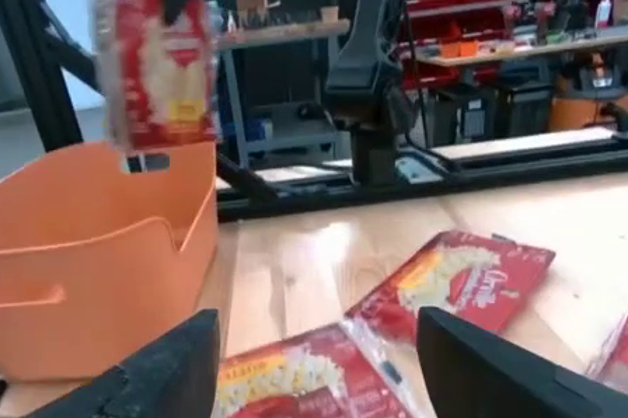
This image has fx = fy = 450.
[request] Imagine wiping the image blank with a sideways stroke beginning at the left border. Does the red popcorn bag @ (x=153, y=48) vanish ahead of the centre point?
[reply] yes
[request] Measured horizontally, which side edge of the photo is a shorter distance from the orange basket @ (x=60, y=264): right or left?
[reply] left
